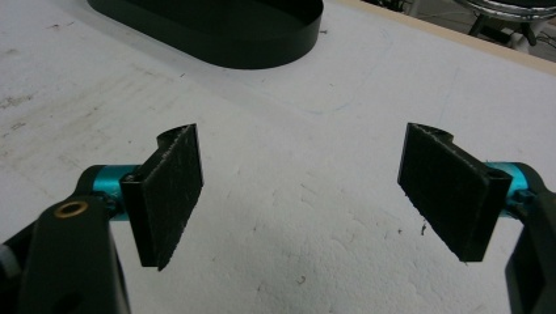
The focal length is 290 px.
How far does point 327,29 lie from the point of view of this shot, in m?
0.315 metres from the camera.
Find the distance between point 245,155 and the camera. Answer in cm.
Close to 19.8 centimetres.
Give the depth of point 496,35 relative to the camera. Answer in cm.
Around 159.5 centimetres.
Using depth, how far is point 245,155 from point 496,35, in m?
About 1.998 metres apart.
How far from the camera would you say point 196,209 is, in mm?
About 170 millimetres.
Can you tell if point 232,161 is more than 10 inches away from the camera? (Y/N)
N
